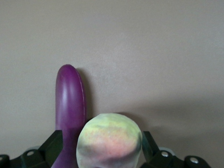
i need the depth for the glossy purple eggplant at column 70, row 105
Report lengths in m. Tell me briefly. 0.169 metres from the camera.
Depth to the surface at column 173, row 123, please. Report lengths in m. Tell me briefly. Around 0.178 metres.
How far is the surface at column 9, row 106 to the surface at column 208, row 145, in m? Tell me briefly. That's roughly 0.306 metres.
